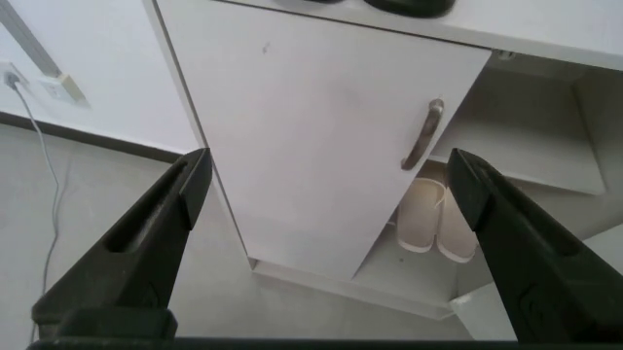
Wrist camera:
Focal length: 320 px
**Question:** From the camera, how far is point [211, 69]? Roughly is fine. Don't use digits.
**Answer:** Twenty-nine centimetres

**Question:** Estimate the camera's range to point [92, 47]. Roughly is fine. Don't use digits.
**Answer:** Seventy-two centimetres

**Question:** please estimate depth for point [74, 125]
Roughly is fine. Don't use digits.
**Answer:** One hundred two centimetres

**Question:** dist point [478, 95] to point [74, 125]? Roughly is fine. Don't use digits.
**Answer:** One hundred fifteen centimetres

